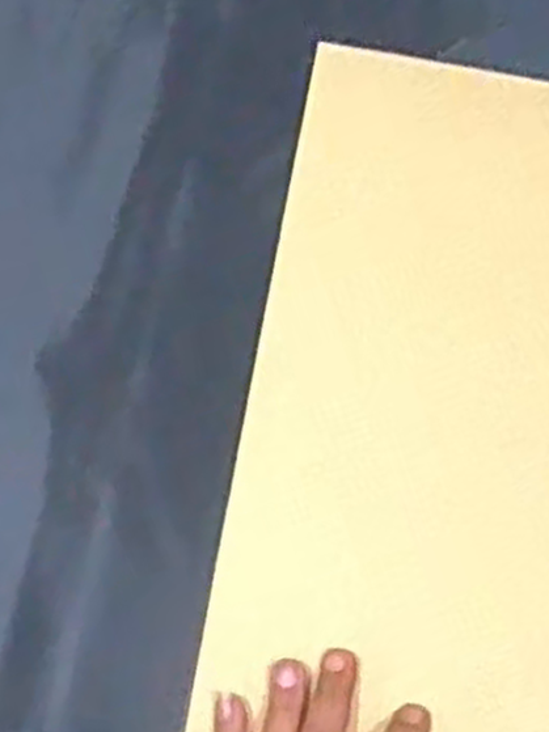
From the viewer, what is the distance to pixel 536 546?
0.553 m

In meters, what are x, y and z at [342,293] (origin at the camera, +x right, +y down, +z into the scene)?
(0.038, -0.041, 0.588)

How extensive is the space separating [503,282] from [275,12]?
0.244 meters

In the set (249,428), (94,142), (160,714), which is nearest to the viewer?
(160,714)

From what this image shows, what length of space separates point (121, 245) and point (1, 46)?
6.72 inches

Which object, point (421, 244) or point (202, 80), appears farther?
point (202, 80)

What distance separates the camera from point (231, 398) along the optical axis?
1.831 feet

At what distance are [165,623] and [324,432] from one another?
13.1cm

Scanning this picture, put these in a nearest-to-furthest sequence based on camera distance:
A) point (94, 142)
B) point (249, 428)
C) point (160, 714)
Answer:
point (160, 714), point (249, 428), point (94, 142)

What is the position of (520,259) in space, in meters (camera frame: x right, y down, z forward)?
(0.138, -0.060, 0.599)

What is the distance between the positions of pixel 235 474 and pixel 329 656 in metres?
0.103

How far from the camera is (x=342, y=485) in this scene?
55.6 centimetres

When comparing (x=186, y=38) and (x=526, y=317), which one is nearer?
(x=526, y=317)

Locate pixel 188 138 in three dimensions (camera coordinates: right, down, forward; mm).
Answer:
(-53, -139, 633)

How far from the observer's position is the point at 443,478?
1.851ft

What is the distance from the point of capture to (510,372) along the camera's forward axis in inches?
22.85

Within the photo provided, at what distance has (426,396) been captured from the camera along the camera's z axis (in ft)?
1.882

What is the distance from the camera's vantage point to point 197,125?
63.7 centimetres

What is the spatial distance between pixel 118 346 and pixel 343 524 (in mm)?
154

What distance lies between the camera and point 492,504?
0.561 metres

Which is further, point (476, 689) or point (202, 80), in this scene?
point (202, 80)

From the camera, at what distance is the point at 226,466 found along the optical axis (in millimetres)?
545

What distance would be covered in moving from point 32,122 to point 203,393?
222 mm
